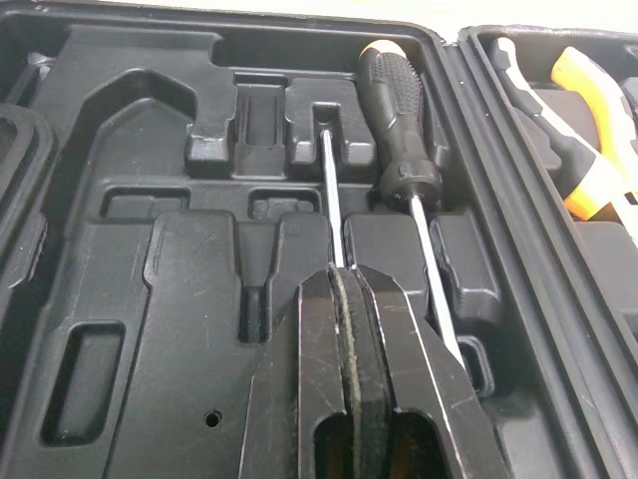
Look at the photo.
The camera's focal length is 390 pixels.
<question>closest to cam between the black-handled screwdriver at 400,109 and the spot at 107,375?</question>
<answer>the spot at 107,375</answer>
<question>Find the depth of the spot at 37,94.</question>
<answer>13.7 centimetres</answer>
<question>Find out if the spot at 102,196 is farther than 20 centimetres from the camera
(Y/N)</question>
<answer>N</answer>
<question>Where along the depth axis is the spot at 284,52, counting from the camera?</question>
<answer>17.0 centimetres</answer>
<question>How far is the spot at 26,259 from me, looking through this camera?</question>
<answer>10.2 centimetres</answer>
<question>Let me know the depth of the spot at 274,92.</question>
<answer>17.0 centimetres</answer>
